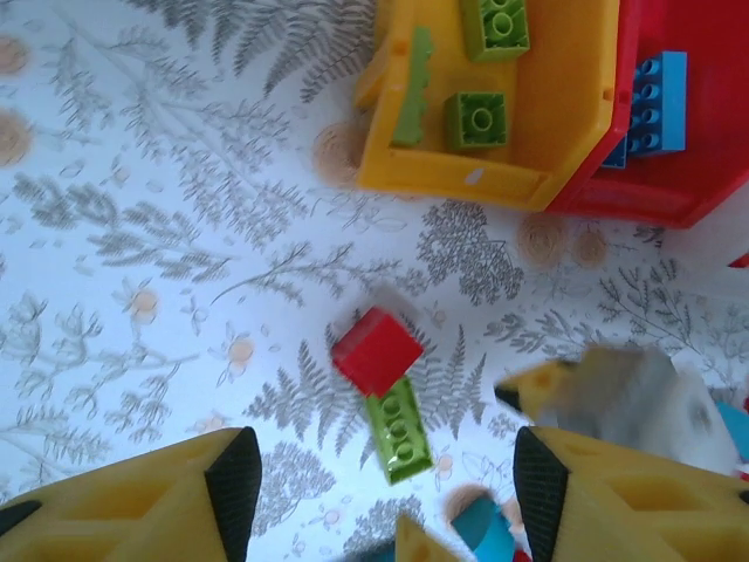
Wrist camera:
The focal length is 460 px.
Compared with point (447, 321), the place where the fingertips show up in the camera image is lower.
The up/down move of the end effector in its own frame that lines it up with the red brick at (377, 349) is 7 centimetres down.
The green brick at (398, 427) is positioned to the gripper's right.
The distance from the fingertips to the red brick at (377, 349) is 16 centimetres.
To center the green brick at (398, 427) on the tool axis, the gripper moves 1 centimetre to the right and 14 centimetres down.
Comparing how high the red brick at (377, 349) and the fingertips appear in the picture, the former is higher.
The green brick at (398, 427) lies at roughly 29 centimetres from the camera.
